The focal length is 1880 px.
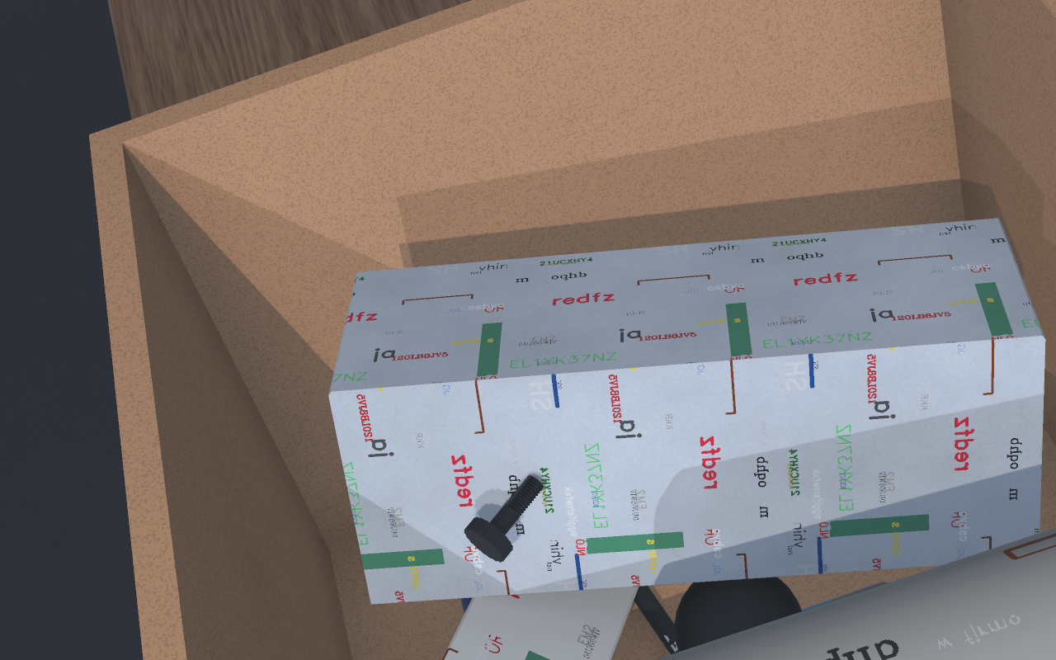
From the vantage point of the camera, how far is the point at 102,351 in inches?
83.21

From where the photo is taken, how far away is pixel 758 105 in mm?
667

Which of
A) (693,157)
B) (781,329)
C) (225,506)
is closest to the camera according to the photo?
(781,329)

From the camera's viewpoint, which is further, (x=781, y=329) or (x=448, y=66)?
(x=448, y=66)

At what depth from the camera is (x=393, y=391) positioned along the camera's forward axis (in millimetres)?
537

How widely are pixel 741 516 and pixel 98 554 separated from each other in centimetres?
143.6

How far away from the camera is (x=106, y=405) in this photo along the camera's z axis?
6.720 ft

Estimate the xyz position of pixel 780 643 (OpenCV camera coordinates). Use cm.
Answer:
(6.0, 7.5, 44.9)

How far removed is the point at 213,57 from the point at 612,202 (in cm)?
43.2

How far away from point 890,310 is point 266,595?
211 millimetres

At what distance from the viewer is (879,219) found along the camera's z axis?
0.72 m

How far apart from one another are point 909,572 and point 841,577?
0.03 metres

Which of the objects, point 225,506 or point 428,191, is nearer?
point 225,506

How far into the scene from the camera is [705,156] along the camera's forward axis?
676mm

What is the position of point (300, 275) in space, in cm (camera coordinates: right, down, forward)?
(-8.1, -1.9, 66.9)

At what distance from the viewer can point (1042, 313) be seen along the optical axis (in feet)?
2.18

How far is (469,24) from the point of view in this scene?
61.7cm
